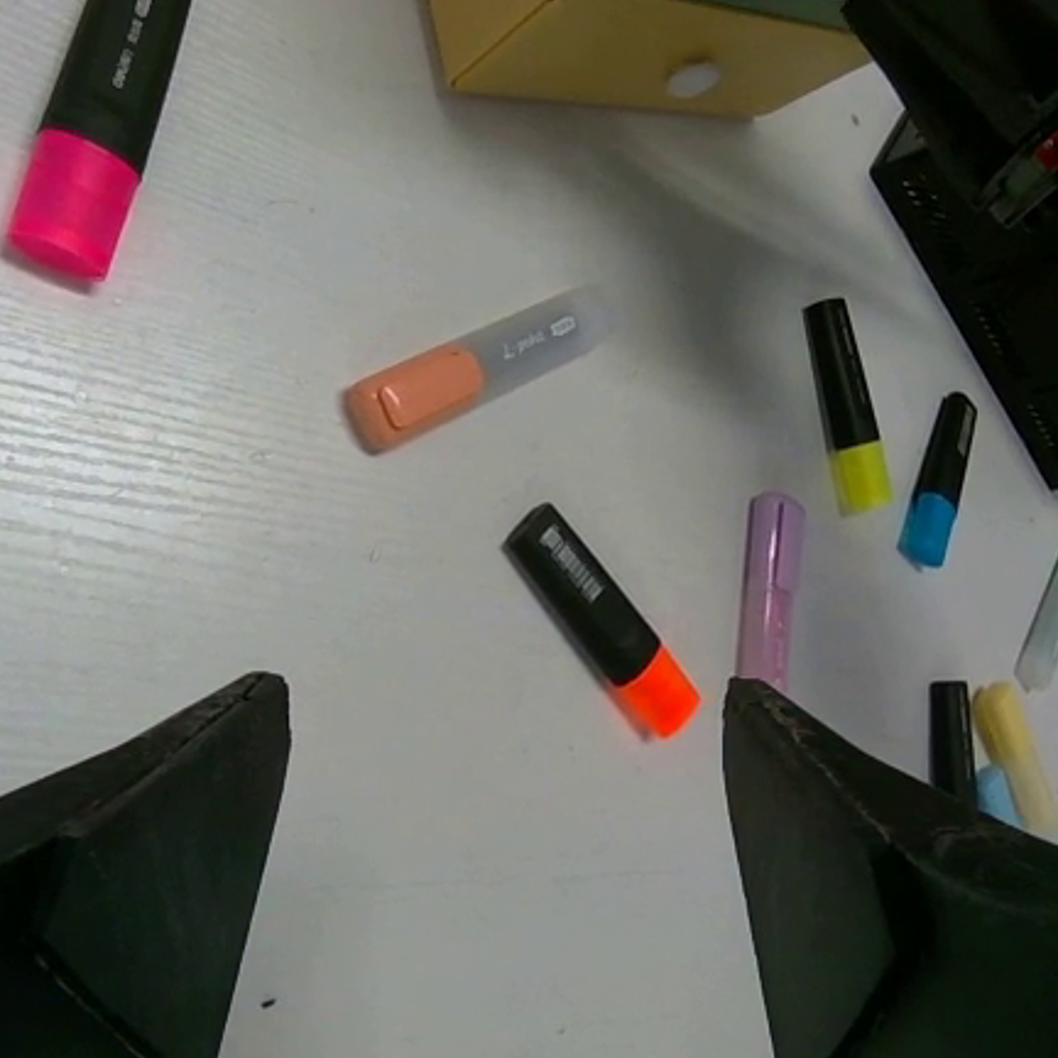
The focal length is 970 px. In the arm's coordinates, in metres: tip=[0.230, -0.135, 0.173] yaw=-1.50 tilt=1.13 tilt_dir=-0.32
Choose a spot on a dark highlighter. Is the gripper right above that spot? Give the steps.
Dark highlighter: at (104, 108)
Spot straight below the gripper: (154, 693)
Offset right in the image ≈ -0.028 m
Offset up in the image ≈ 0.159 m
Image right, in the arm's axes = (cos(yaw), sin(yaw)) = (cos(-1.50), sin(-1.50)) = (0.071, -0.997)
Image up, in the arm's axes = (-sin(yaw), cos(yaw)) = (0.997, 0.071)
Move = offset right * image right + offset up * image up = -0.028 * (0.071, -0.997) + 0.159 * (0.997, 0.071) = (0.157, 0.039) m
Target = tip + move = (0.230, -0.135) + (0.157, 0.039) = (0.387, -0.096) m
Length of the move = sqrt(0.157^2 + 0.039^2) = 0.162 m
Lined up (within 0.02 m)? 0.162 >= 0.02, so no
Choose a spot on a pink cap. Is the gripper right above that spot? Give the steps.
Pink cap: at (77, 194)
Spot straight below the gripper: (154, 693)
Offset right in the image ≈ -0.033 m
Offset up in the image ≈ 0.134 m
Image right, in the arm's axes = (cos(yaw), sin(yaw)) = (cos(-1.50), sin(-1.50)) = (0.071, -0.997)
Image up, in the arm's axes = (-sin(yaw), cos(yaw)) = (0.997, 0.071)
Move = offset right * image right + offset up * image up = -0.033 * (0.071, -0.997) + 0.134 * (0.997, 0.071) = (0.131, 0.042) m
Target = tip + move = (0.230, -0.135) + (0.131, 0.042) = (0.361, -0.093) m
Length of the move = sqrt(0.131^2 + 0.042^2) = 0.138 m
Lined up (within 0.02 m)? 0.138 >= 0.02, so no
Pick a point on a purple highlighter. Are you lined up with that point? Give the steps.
Purple highlighter: at (775, 562)
Spot straight below the gripper: (154, 693)
Offset right in the image ≈ 0.260 m
Offset up in the image ≈ 0.060 m
Image right, in the arm's axes = (cos(yaw), sin(yaw)) = (cos(-1.50), sin(-1.50)) = (0.071, -0.997)
Image up, in the arm's axes = (-sin(yaw), cos(yaw)) = (0.997, 0.071)
Move = offset right * image right + offset up * image up = 0.260 * (0.071, -0.997) + 0.060 * (0.997, 0.071) = (0.078, -0.255) m
Target = tip + move = (0.230, -0.135) + (0.078, -0.255) = (0.308, -0.390) m
Length of the move = sqrt(0.078^2 + (-0.255)^2) = 0.267 m
Lined up (within 0.02 m)? 0.267 >= 0.02, so no
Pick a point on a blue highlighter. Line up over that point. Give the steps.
Blue highlighter: at (936, 495)
Spot straight below the gripper: (154, 693)
Offset right in the image ≈ 0.395 m
Offset up in the image ≈ 0.107 m
Image right, in the arm's axes = (cos(yaw), sin(yaw)) = (cos(-1.50), sin(-1.50)) = (0.071, -0.997)
Image up, in the arm's axes = (-sin(yaw), cos(yaw)) = (0.997, 0.071)
Move = offset right * image right + offset up * image up = 0.395 * (0.071, -0.997) + 0.107 * (0.997, 0.071) = (0.135, -0.386) m
Target = tip + move = (0.230, -0.135) + (0.135, -0.386) = (0.365, -0.521) m
Length of the move = sqrt(0.135^2 + (-0.386)^2) = 0.409 m
Already lined up (within 0.02 m)? 0.409 >= 0.02, so no
